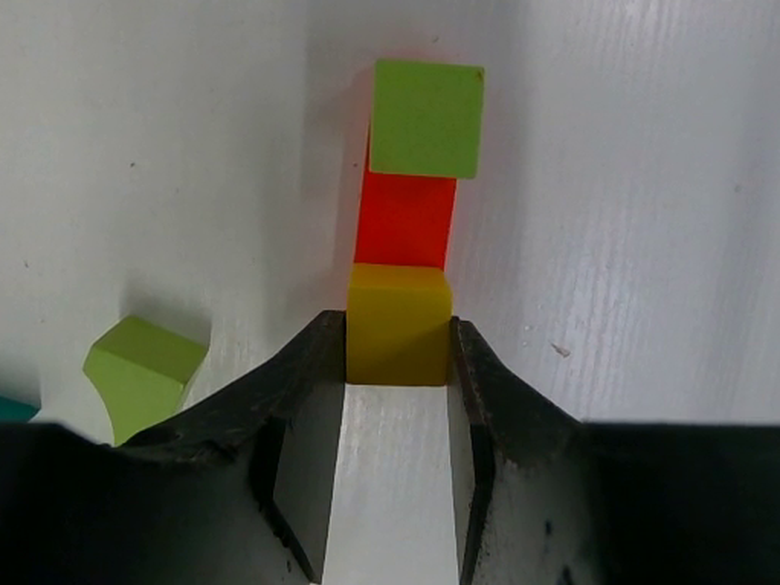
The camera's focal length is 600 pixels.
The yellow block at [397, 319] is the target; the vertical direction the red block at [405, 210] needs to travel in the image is down.
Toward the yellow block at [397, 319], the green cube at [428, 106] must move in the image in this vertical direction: down.
